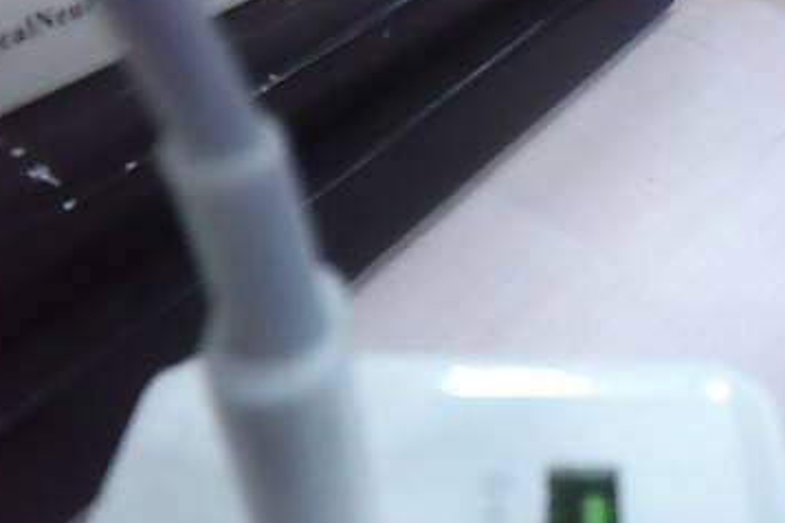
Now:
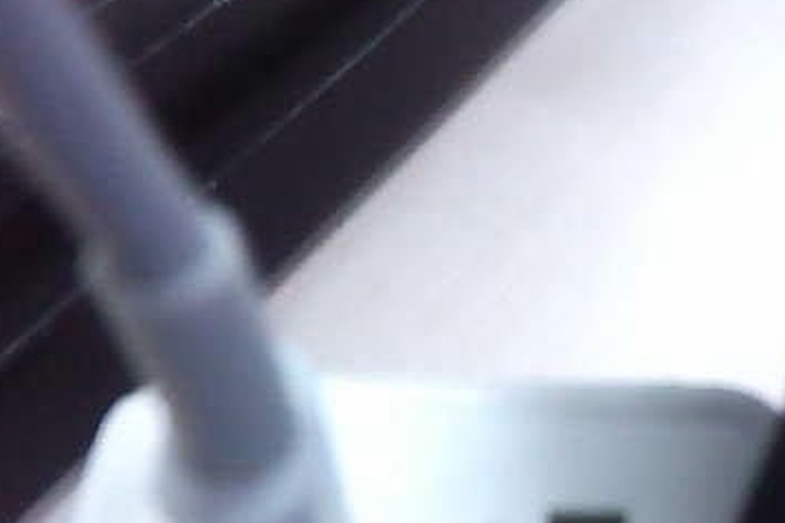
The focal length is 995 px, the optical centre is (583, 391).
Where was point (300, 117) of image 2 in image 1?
[315, 205]
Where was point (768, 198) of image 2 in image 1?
[737, 310]
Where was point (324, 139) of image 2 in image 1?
[333, 227]
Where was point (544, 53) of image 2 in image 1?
[531, 168]
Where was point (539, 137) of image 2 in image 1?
[528, 242]
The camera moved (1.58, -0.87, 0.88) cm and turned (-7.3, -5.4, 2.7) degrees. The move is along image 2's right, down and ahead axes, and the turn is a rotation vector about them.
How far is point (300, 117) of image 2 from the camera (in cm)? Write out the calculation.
Match in image 1: (315, 205)
Lens distortion: small
Corrected for the turn = (315, 205) rotated by (7.3, 5.4, -2.7) degrees = (395, 86)
Parallax in x = 395 - 300 = 95 px
Pixels from centre = 395 - 583 = -188 px
Depth = (focal length × move right - pixels from centre × move ahead) / parallax = (995 × 1.58 - (-188) × 0.88) / 95 = (1572.1 - (-165.44)) / 95 = 1737.54 / 95 = 18.3 cm
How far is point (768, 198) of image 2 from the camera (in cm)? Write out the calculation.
Match in image 1: (737, 310)
Lens distortion: small
Corrected for the turn = (737, 310) rotated by (7.3, 5.4, -2.7) degrees = (832, 168)
Parallax in x = 832 - 768 = 64 px
Pixels from centre = 832 - 583 = 249 px
Depth = (focal length × move right - pixels from centre × move ahead) / parallax = (995 × 1.58 - 249 × 0.88) / 64 = (1572.1 - 219.12) / 64 = 1352.98 / 64 = 21.1 cm
